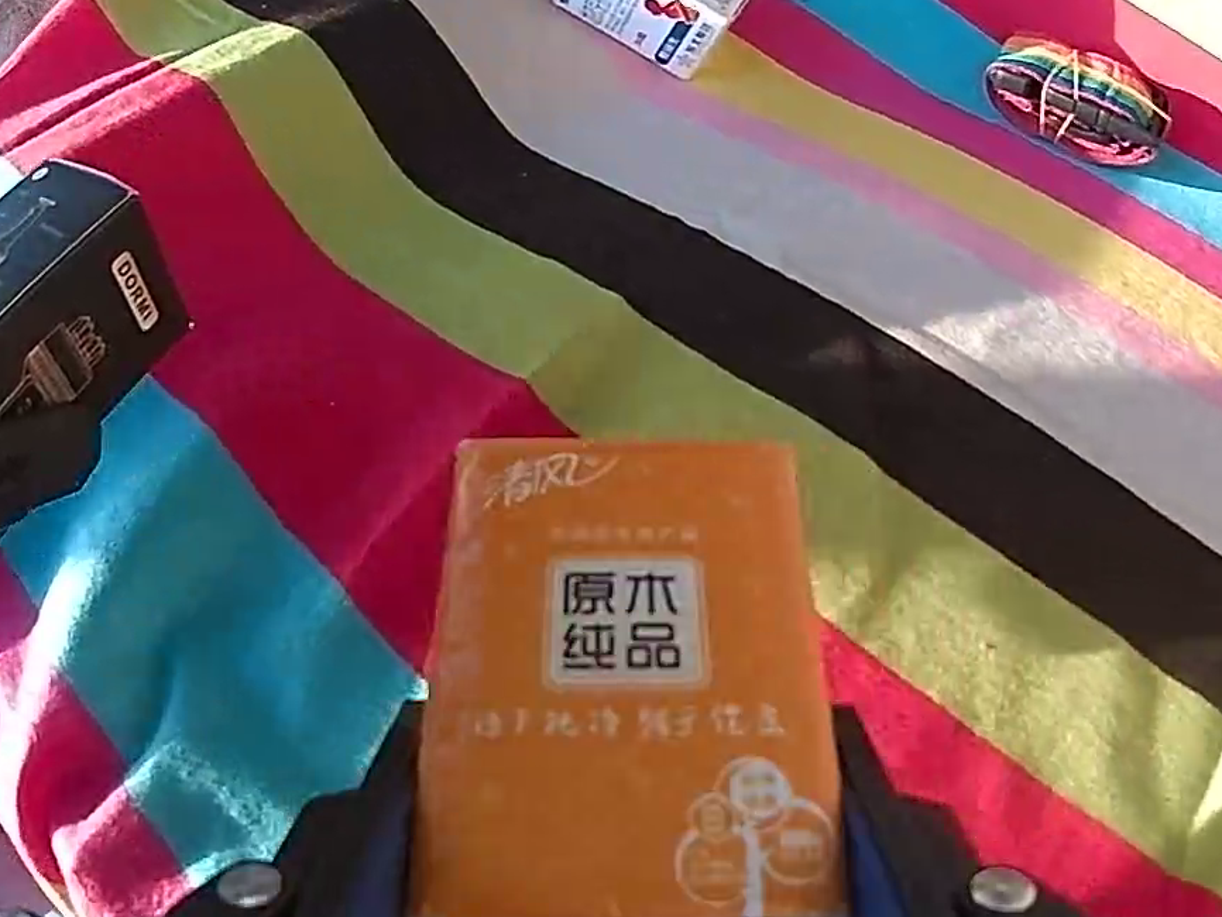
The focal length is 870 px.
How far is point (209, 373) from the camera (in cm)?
21.5
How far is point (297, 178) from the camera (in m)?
0.25
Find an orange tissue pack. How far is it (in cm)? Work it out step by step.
Location: (624, 689)
Opposite edges: (429, 693), (830, 704)
Apparent size = sqrt((830 - 429)**2 + (704 - 693)**2) = 401 px
Actual size ~ 5.0 cm
Distance from the camera = focal length * actual size / apparent size = 870 * 5.0 / 401 = 10.8 cm
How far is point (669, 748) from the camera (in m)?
0.10
